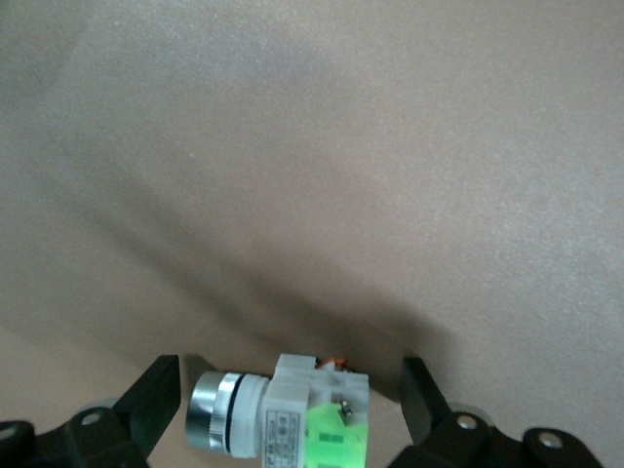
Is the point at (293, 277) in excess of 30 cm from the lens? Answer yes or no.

no

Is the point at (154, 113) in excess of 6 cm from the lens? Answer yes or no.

yes

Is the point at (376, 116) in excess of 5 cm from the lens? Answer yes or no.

yes

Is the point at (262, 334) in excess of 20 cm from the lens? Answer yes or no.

no

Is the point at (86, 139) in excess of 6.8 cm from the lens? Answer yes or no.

yes

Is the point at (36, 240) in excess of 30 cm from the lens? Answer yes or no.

no

